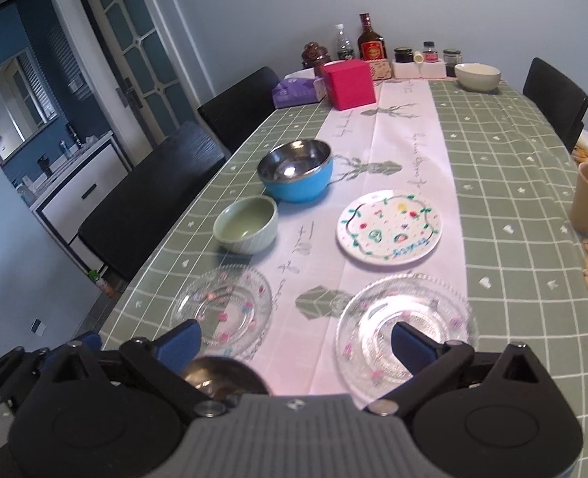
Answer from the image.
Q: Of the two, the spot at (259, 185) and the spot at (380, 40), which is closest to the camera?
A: the spot at (259, 185)
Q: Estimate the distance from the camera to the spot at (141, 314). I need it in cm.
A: 41 centimeters
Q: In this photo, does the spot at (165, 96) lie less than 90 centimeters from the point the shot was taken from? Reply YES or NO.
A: NO
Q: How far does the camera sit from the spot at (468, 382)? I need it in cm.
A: 7 centimeters
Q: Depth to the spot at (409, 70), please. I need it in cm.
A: 84 centimeters
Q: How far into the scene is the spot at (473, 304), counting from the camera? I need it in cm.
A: 28 centimeters
